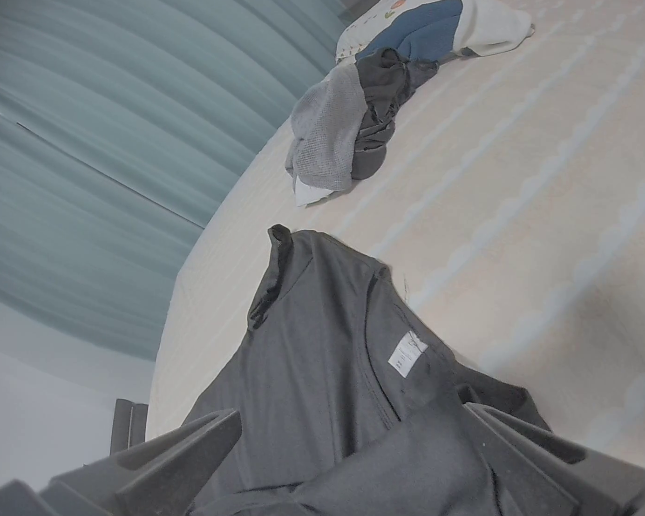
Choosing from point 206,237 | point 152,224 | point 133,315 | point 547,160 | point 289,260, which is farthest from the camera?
point 133,315

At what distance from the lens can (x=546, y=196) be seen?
143mm

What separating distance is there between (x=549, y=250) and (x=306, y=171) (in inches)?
11.78

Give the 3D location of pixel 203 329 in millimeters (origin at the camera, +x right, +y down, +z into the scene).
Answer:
(-310, 174, 573)

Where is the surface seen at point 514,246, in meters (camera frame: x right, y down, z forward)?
(0.143, -0.013, 0.149)

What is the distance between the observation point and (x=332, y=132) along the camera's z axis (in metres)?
0.32

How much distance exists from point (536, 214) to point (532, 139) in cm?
9.2

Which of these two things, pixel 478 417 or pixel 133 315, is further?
pixel 133 315

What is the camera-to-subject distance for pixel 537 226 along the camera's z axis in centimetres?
14.1

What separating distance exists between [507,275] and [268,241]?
41.7 cm

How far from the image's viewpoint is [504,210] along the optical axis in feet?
0.55

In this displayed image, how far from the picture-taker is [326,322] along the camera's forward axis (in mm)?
236

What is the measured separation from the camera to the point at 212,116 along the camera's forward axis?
4.104 ft

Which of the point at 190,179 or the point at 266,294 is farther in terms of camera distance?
the point at 190,179

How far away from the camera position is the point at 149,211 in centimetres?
141.0

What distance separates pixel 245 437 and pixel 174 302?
3.576 feet

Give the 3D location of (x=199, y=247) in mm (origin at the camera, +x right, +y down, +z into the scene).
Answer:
(-642, -66, 1201)

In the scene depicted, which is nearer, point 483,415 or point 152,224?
point 483,415

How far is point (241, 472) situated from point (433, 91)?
620 mm

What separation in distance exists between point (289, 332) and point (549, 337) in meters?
0.26

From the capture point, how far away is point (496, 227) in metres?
0.17

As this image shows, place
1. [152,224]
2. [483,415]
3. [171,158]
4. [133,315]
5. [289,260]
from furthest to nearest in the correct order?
[133,315]
[152,224]
[171,158]
[289,260]
[483,415]

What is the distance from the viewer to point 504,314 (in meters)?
0.13
